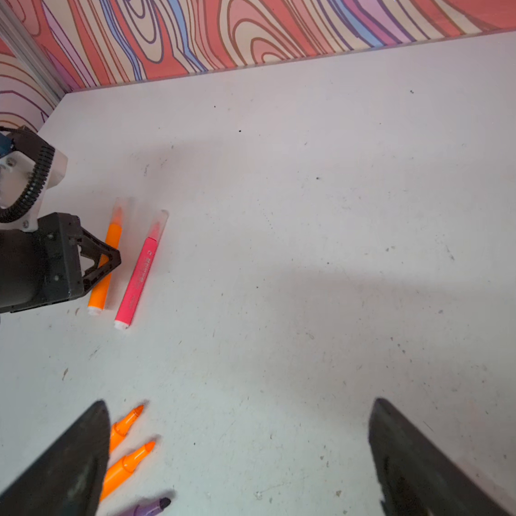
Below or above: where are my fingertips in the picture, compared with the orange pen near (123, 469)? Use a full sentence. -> In the picture, the fingertips are above the orange pen near (123, 469).
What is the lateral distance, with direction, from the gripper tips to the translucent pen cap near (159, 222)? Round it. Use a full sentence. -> Lining my fingers up with the translucent pen cap near (159, 222) takes a sideways move of 0.10 metres left.
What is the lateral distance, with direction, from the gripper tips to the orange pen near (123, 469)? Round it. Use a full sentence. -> Lining my fingers up with the orange pen near (123, 469) takes a sideways move of 0.09 metres left.
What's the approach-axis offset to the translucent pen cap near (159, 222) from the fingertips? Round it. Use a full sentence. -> To be level with the translucent pen cap near (159, 222), the gripper must still advance 0.29 metres.
